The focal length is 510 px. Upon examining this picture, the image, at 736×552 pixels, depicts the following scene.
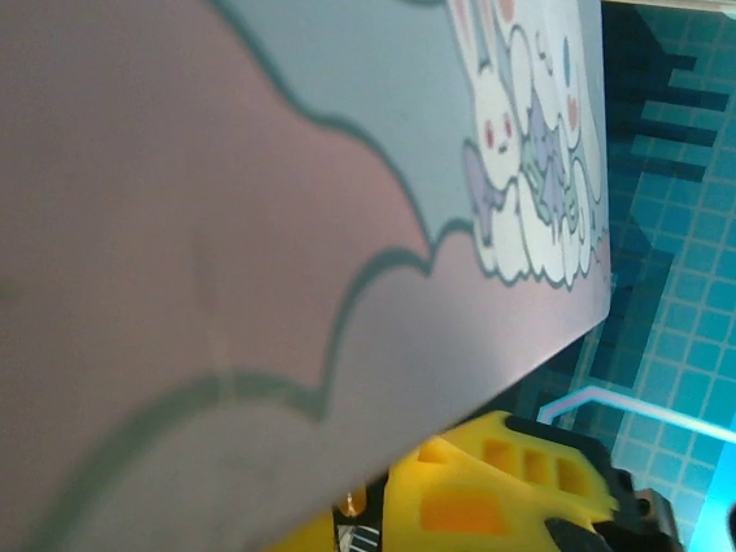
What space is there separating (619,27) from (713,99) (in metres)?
0.141

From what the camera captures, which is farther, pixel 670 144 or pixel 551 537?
pixel 670 144

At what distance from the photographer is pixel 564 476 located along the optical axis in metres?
0.157

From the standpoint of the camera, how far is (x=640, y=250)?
63.6 centimetres

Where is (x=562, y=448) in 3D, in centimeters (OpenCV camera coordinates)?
(6.2, 5.5, 16.2)

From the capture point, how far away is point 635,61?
24.88 inches

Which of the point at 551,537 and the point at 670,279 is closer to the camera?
the point at 551,537

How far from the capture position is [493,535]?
2.33 inches

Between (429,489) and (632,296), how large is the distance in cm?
65.3

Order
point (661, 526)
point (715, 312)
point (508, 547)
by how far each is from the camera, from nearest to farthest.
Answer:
1. point (508, 547)
2. point (661, 526)
3. point (715, 312)

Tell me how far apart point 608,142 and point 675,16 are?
0.538 ft

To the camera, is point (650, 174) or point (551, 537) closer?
point (551, 537)

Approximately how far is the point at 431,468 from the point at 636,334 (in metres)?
0.652

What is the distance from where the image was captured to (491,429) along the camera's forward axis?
0.525 ft

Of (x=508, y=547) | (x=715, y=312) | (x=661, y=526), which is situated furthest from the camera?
(x=715, y=312)

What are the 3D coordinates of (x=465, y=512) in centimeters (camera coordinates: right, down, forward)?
(1.3, 3.2, 6.9)

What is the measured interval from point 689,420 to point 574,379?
0.446ft

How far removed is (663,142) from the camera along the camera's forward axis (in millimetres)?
626

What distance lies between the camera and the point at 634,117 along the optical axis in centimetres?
63.5

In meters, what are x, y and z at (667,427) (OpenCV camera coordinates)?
(0.368, 0.186, 0.627)

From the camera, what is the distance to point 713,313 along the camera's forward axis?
2.011 ft

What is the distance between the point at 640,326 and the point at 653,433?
0.132m

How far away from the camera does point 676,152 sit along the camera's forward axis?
622mm
